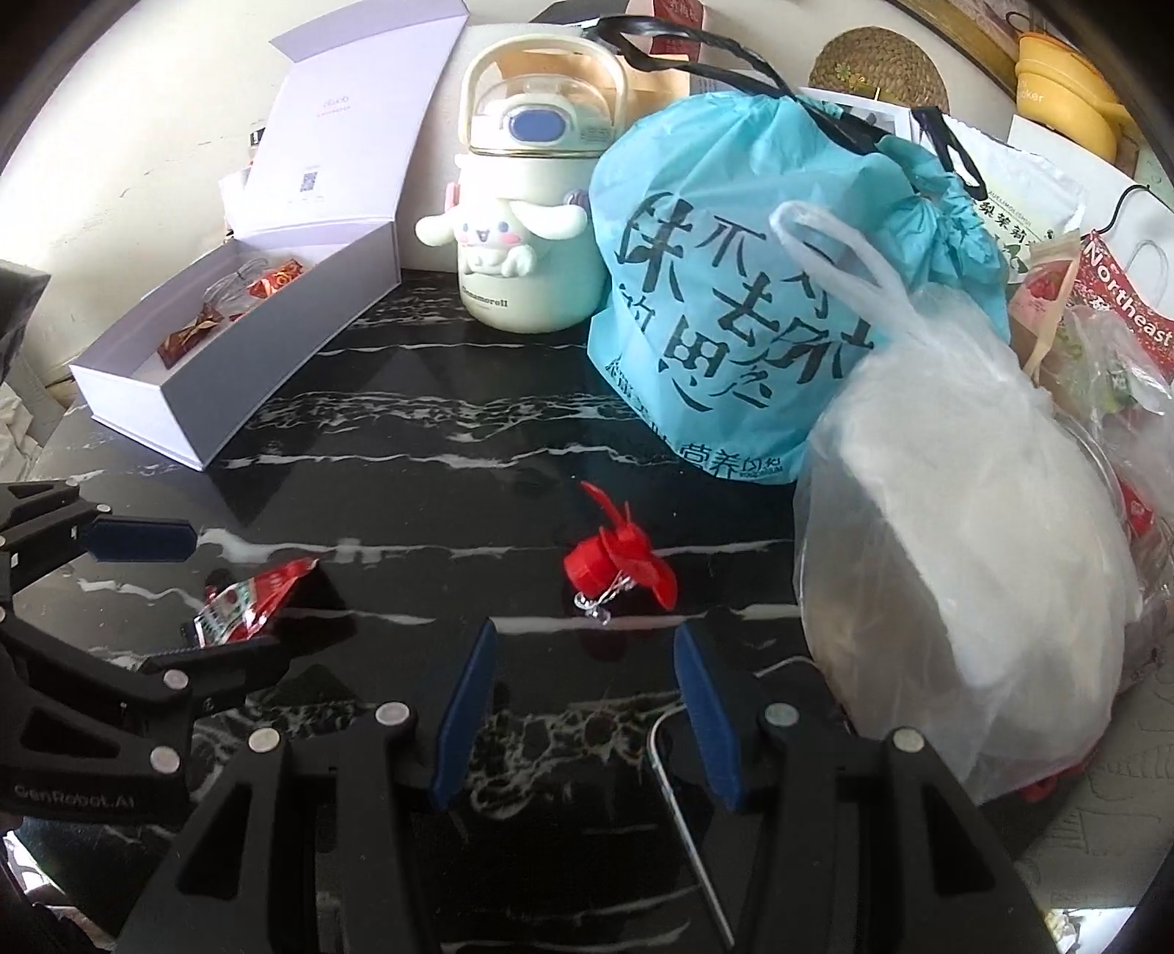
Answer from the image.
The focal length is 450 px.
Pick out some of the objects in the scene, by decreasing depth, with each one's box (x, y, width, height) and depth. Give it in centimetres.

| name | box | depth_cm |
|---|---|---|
| red snack wrapper | [248, 259, 57, 40] | 26.7 |
| white thermos bottle | [416, 34, 211, 298] | 19.0 |
| red plastic toy | [564, 481, 113, 142] | 15.1 |
| blue drawstring bag | [588, 17, 421, 467] | 14.7 |

